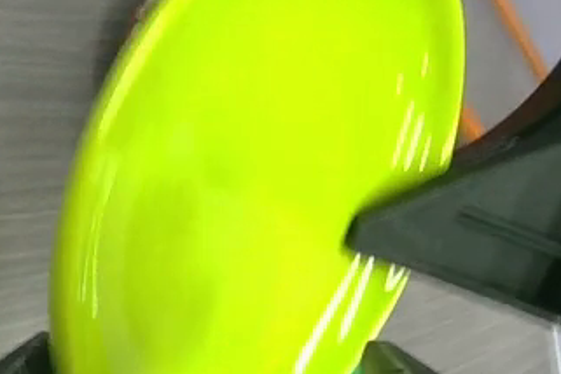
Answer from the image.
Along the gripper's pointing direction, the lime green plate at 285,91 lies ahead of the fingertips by 0.06 metres.
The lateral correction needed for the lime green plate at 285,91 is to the right.
